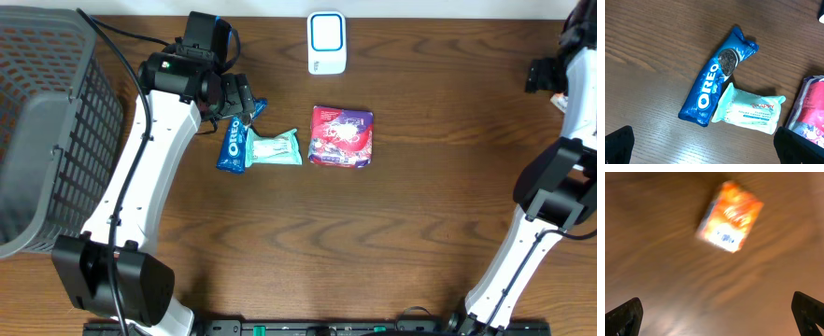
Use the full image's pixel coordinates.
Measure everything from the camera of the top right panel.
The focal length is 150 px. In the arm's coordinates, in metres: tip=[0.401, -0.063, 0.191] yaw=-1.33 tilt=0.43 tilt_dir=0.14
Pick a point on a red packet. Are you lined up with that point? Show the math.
Red packet: pixel (823, 109)
Going straight down, the gripper lands at: (698, 97)
Offset right in the image ≈ 0.202 m
Offset up in the image ≈ -0.012 m
Image right, in the arm's axes = (cos(yaw), sin(yaw)) = (cos(-1.33), sin(-1.33)) = (0.238, -0.971)
Image up, in the arm's axes = (-sin(yaw), cos(yaw)) = (0.971, 0.238)
Move = offset right * image right + offset up * image up = 0.202 * (0.238, -0.971) + (-0.012) * (0.971, 0.238) = (0.036, -0.199) m
Target = tip + move = (0.401, -0.063) + (0.036, -0.199) = (0.437, -0.262) m
Length of the move = sqrt(0.036^2 + (-0.199)^2) = 0.202 m
Lined up (within 0.02 m)? 0.202 >= 0.02, so no
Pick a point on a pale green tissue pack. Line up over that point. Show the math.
Pale green tissue pack: pixel (750, 110)
Going straight down, the gripper lands at: (698, 97)
Offset right in the image ≈ 0.091 m
Offset up in the image ≈ -0.019 m
Image right, in the arm's axes = (cos(yaw), sin(yaw)) = (cos(-1.33), sin(-1.33)) = (0.238, -0.971)
Image up, in the arm's axes = (-sin(yaw), cos(yaw)) = (0.971, 0.238)
Move = offset right * image right + offset up * image up = 0.091 * (0.238, -0.971) + (-0.019) * (0.971, 0.238) = (0.003, -0.093) m
Target = tip + move = (0.401, -0.063) + (0.003, -0.093) = (0.404, -0.156) m
Length of the move = sqrt(0.003^2 + (-0.093)^2) = 0.093 m
Already lined up (within 0.02 m)? 0.093 >= 0.02, so no
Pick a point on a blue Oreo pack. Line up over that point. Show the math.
Blue Oreo pack: pixel (715, 77)
Going straight down, the gripper lands at: (698, 97)
Offset right in the image ≈ 0.029 m
Offset up in the image ≈ 0.036 m
Image right, in the arm's axes = (cos(yaw), sin(yaw)) = (cos(-1.33), sin(-1.33)) = (0.238, -0.971)
Image up, in the arm's axes = (-sin(yaw), cos(yaw)) = (0.971, 0.238)
Move = offset right * image right + offset up * image up = 0.029 * (0.238, -0.971) + 0.036 * (0.971, 0.238) = (0.042, -0.020) m
Target = tip + move = (0.401, -0.063) + (0.042, -0.020) = (0.443, -0.083) m
Length of the move = sqrt(0.042^2 + (-0.020)^2) = 0.047 m
Already lined up (within 0.02 m)? 0.047 >= 0.02, so no
